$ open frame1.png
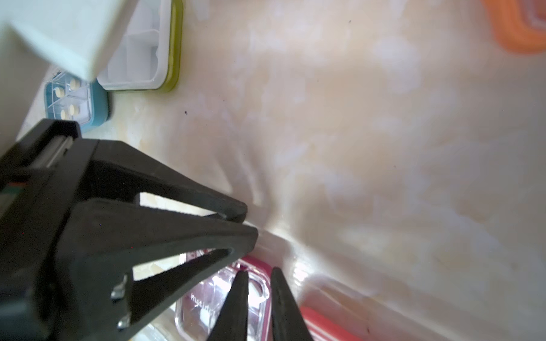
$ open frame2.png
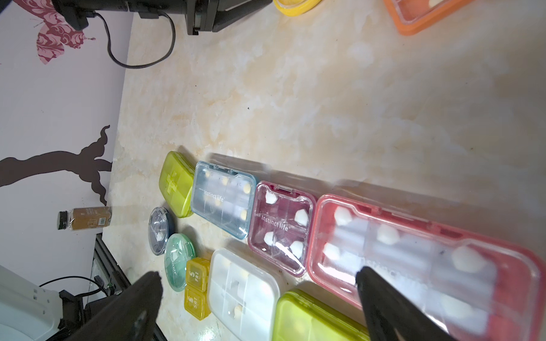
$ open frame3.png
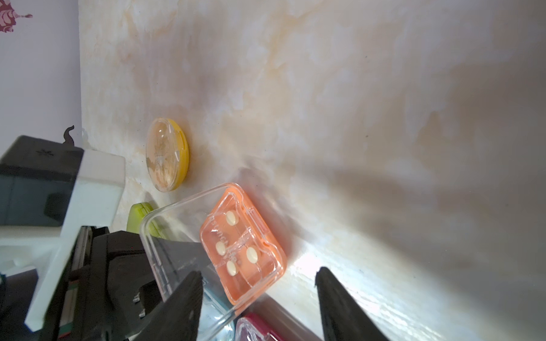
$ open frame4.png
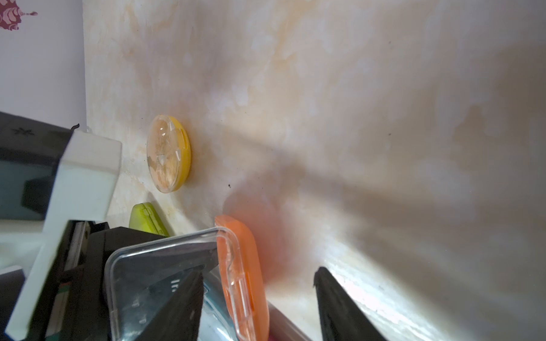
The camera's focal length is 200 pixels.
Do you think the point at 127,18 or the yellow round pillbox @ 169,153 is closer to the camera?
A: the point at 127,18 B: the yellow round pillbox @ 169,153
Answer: B
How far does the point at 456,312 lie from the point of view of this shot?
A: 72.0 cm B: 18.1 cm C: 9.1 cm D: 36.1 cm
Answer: C
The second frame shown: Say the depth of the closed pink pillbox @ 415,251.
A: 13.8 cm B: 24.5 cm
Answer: A
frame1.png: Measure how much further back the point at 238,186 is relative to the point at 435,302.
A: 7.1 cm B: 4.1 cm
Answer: B
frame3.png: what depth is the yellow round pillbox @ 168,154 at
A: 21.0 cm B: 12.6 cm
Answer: A
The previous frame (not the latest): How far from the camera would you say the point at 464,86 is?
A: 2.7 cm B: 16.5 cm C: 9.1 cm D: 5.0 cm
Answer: C
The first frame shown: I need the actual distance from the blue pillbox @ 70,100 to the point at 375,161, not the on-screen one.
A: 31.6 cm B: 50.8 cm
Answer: A
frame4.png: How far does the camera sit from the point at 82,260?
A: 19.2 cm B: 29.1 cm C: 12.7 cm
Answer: C
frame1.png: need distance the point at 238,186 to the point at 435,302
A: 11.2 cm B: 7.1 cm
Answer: A
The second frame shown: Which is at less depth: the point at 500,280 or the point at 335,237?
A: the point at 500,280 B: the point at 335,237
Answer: A
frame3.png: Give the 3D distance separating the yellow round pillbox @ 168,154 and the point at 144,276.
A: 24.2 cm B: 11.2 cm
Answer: B
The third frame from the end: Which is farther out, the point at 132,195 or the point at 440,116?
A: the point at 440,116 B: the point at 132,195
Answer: B
